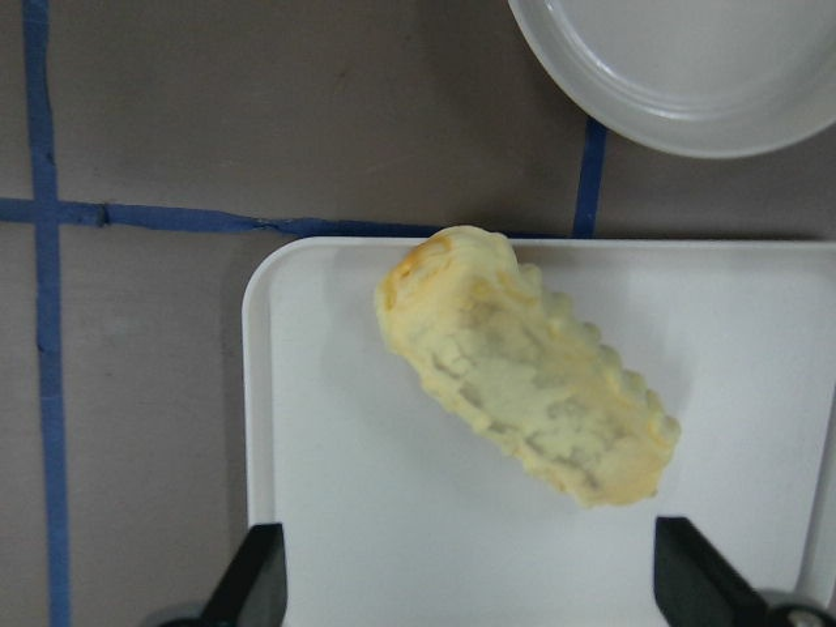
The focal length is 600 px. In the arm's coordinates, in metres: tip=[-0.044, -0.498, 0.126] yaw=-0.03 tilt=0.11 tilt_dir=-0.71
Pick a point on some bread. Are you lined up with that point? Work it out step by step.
Bread: pixel (498, 349)
Spot straight below the gripper: (422, 391)
Error right in the image ~ 0.026 m
Error up in the image ~ 0.031 m
Image right, in the arm's axes = (cos(yaw), sin(yaw)) = (cos(-0.03), sin(-0.03)) = (1.000, -0.030)
Image up, in the arm's axes = (-sin(yaw), cos(yaw)) = (0.030, 1.000)
Move = error right * image right + error up * image up = 0.026 * (1.000, -0.030) + 0.031 * (0.030, 1.000) = (0.027, 0.030) m
Goal = tip + move = (-0.044, -0.498) + (0.027, 0.030) = (-0.017, -0.468) m
Length of the move = sqrt(0.027**2 + 0.030**2) = 0.040 m
Lined up (within 0.02 m)? 0.040 >= 0.02, so no
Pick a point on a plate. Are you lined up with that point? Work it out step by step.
Plate: pixel (703, 77)
Spot straight below the gripper: (422, 391)
Error right in the image ~ 0.126 m
Error up in the image ~ 0.141 m
Image right, in the arm's axes = (cos(yaw), sin(yaw)) = (cos(-0.03), sin(-0.03)) = (1.000, -0.030)
Image up, in the arm's axes = (-sin(yaw), cos(yaw)) = (0.030, 1.000)
Move = error right * image right + error up * image up = 0.126 * (1.000, -0.030) + 0.141 * (0.030, 1.000) = (0.130, 0.137) m
Goal = tip + move = (-0.044, -0.498) + (0.130, 0.137) = (0.086, -0.361) m
Length of the move = sqrt(0.130**2 + 0.137**2) = 0.189 m
Lined up (within 0.02 m)? 0.189 >= 0.02, so no
